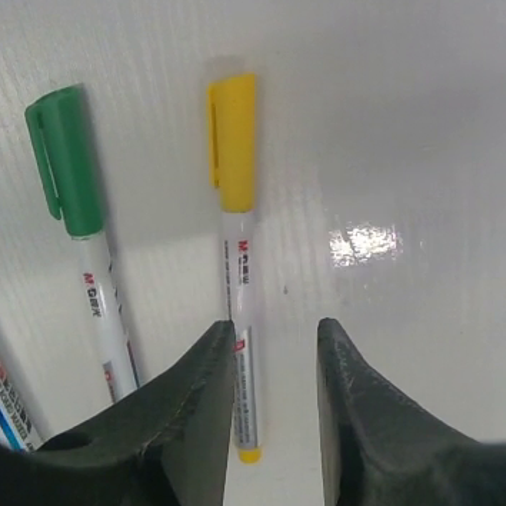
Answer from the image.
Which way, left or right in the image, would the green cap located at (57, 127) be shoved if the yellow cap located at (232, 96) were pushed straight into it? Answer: left
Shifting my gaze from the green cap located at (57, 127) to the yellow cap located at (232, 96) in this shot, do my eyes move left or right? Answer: right
